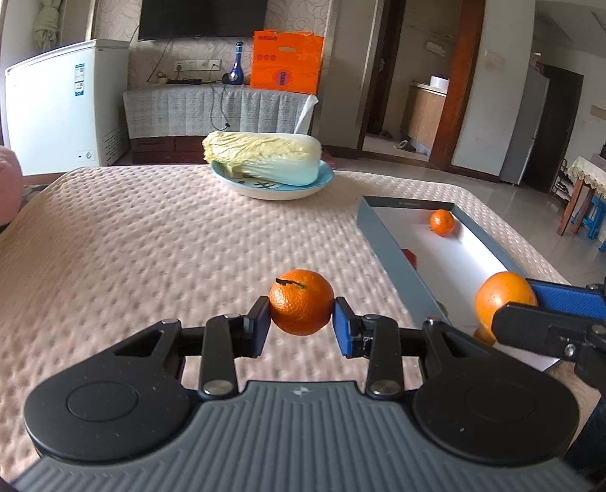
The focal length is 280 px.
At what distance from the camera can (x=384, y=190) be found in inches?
20.29

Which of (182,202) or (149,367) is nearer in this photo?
(149,367)

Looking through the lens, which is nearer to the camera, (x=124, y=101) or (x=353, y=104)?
(x=124, y=101)

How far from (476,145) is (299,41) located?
6.742ft

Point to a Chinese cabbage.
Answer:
(263,157)

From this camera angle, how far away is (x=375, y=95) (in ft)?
10.134

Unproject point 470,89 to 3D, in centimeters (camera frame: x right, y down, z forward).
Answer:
(155.2, -136.4, 200.2)

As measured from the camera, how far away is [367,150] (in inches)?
100.49

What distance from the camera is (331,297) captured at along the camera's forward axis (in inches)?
5.78

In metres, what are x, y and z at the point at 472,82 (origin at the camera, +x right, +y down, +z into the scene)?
(1.560, -1.428, 1.957)

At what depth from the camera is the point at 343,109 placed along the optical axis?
2.010 metres

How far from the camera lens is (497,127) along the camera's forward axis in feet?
7.386

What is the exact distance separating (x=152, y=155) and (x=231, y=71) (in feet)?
2.551

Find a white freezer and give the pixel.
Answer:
(61, 106)

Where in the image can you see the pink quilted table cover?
[132, 246]

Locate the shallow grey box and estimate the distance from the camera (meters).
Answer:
[383,242], 0.316 meters

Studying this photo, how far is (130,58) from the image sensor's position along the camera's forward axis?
1.490 m

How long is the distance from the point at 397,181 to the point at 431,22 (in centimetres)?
355.5

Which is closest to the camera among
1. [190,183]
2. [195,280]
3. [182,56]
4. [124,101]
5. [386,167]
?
[195,280]

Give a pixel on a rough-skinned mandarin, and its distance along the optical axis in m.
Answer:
(302, 301), 0.139 m

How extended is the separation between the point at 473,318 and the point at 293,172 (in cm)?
32.1

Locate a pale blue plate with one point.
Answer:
[273,191]

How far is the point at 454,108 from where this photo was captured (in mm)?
2175
